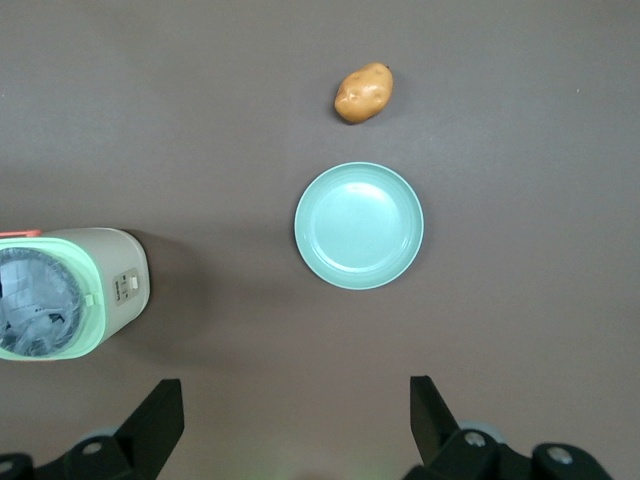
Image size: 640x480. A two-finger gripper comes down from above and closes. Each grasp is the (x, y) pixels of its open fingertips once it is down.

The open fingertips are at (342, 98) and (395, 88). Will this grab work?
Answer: No

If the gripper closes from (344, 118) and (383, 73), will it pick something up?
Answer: No

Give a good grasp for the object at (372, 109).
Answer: [[350, 69], [377, 122]]

